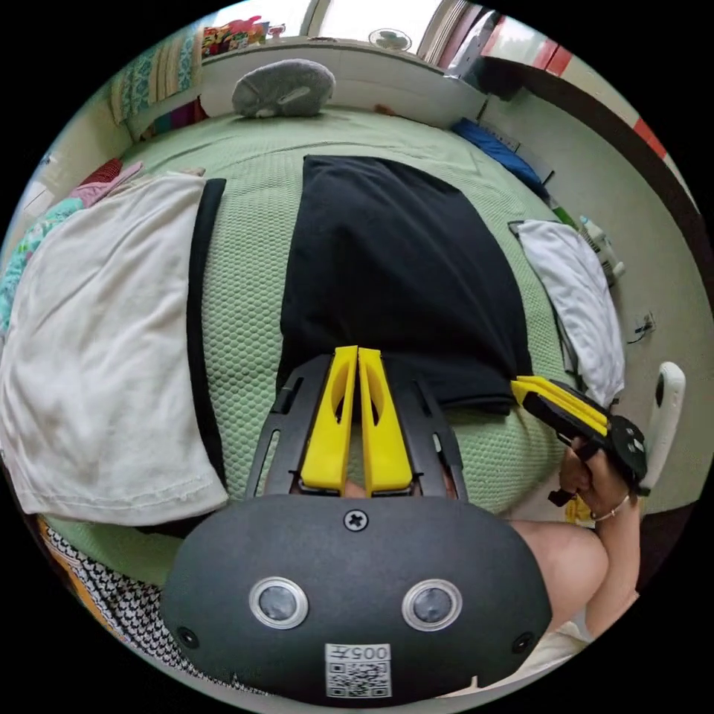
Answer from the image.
lens-to-surface at (x=506, y=324) distance: 264 millimeters
the surface at (x=294, y=330) depth (from camera): 207 millimeters
lens-to-surface at (x=326, y=224) distance: 224 millimeters
